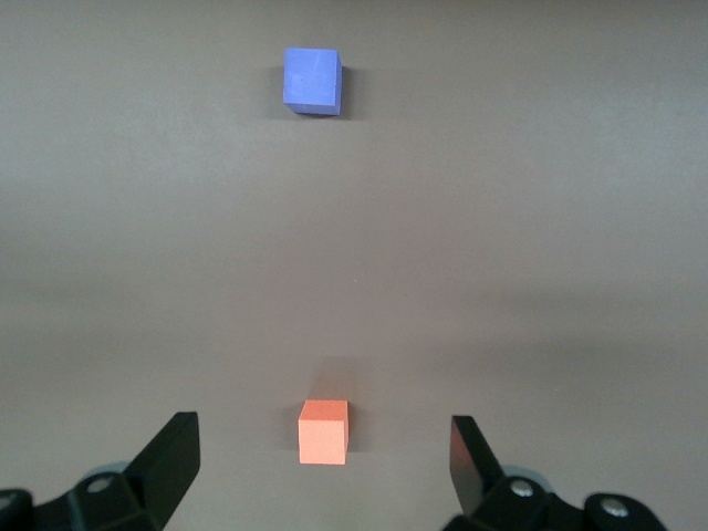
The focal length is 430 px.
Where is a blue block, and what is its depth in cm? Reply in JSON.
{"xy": [313, 71], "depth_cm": 47.9}
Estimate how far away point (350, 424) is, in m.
0.62
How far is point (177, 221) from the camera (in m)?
0.58
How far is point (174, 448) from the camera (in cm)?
12.9
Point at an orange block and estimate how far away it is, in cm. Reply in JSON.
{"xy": [323, 423], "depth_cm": 56.1}
